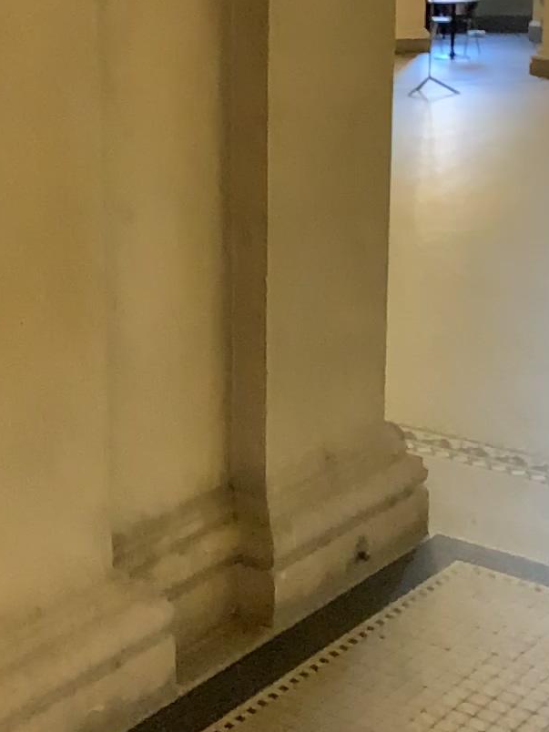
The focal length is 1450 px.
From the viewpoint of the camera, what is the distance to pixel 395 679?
10.5 ft

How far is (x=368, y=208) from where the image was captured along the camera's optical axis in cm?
363

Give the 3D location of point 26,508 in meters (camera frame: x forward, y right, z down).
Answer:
(2.79, -0.48, 0.28)

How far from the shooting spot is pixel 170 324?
3.19 m

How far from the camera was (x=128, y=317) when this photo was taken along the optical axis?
3053 millimetres

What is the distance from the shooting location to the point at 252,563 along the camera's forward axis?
3.43m

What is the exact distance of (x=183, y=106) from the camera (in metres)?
3.11

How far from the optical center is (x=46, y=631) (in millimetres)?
2842

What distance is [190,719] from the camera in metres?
3.01

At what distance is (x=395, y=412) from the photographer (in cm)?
490
